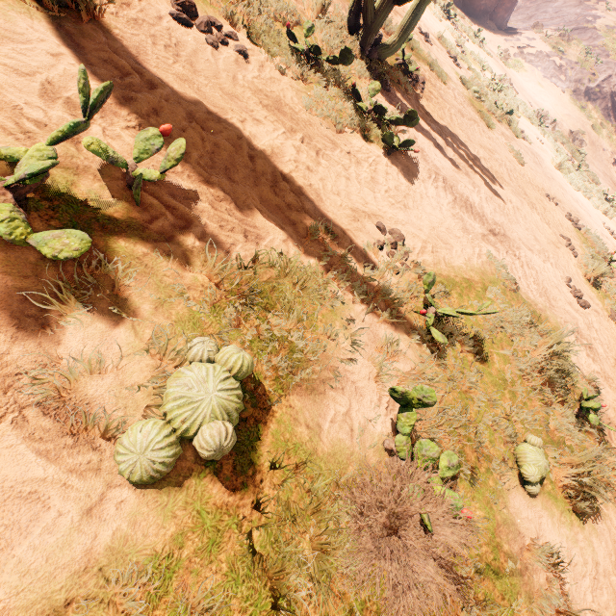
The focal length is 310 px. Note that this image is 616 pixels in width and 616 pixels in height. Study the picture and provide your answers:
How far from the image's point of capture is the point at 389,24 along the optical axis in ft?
26.4

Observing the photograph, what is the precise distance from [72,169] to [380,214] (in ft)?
9.23

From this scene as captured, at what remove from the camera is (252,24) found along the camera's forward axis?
3861 millimetres

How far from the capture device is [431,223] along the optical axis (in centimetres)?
408

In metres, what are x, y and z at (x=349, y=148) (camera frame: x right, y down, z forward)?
(0.53, -2.00, 3.88)

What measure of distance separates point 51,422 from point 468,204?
576 cm

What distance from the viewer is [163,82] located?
2.60 meters

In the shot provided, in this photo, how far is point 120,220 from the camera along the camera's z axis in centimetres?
178

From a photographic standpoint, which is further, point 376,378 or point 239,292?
point 376,378

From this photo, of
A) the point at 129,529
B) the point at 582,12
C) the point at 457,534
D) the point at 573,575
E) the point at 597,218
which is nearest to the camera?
the point at 129,529

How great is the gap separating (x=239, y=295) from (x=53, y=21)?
249 centimetres

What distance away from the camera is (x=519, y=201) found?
6.83m

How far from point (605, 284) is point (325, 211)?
26.0 ft

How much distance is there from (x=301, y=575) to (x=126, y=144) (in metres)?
2.72

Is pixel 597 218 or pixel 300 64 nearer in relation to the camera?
pixel 300 64

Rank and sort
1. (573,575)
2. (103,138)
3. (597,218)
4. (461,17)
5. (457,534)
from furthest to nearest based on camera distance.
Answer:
(461,17) → (597,218) → (573,575) → (103,138) → (457,534)

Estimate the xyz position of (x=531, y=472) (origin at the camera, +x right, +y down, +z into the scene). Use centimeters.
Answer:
(184, 135, 254)

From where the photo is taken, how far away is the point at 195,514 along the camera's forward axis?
4.31 ft

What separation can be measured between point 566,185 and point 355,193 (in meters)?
12.1

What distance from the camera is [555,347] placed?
3.43 meters

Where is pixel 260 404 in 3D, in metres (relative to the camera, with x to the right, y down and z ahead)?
(-0.27, 0.54, 1.73)

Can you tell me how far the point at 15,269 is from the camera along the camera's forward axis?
4.56ft

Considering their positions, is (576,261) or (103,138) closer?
(103,138)
